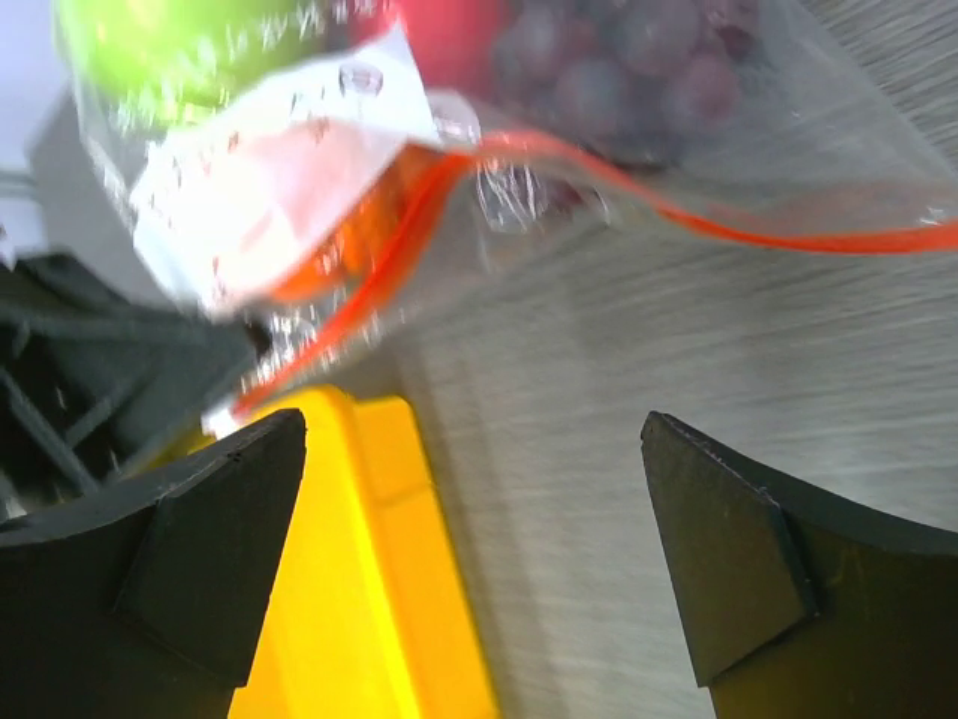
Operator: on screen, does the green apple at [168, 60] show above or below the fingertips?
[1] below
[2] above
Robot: 2
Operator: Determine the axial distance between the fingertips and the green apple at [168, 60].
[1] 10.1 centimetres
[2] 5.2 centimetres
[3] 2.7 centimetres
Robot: 1
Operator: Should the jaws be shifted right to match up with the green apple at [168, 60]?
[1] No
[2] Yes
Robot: 1
